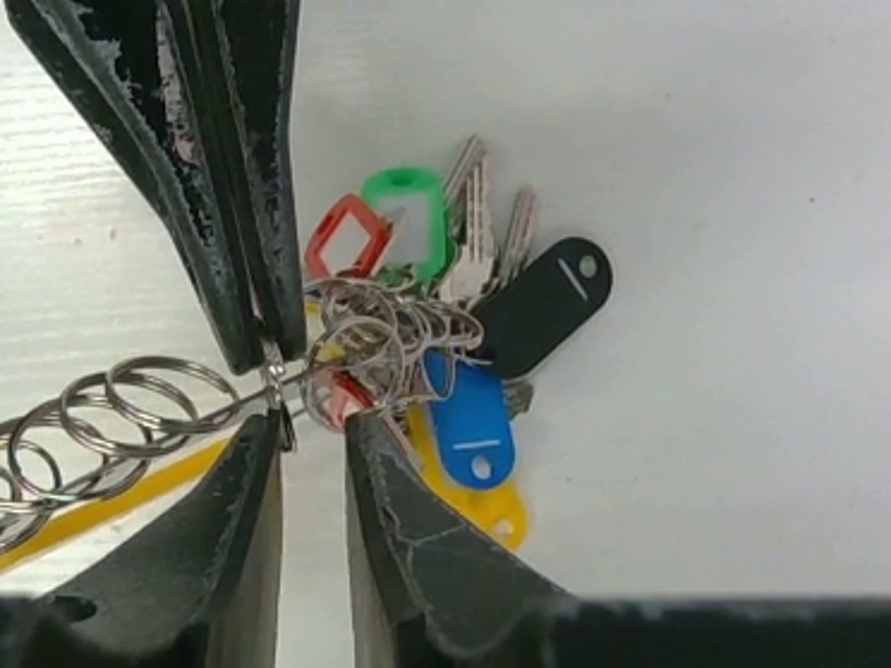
The black tag at (561, 288) — how wide is it in reality?
[A] 36 mm
[B] 22 mm
[C] 61 mm
[D] 101 mm
[B] 22 mm
Exceeds 30 mm in width: the blue tag at (477, 448)?
[A] No
[B] Yes
[A] No
Can you tell how far the yellow tag at (499, 508) is from the camera?
[A] 450 mm
[B] 254 mm
[B] 254 mm
Compute the depth of the black tag at (561, 288) in camera coordinates.
[A] 59 mm
[B] 252 mm
[C] 122 mm
[B] 252 mm
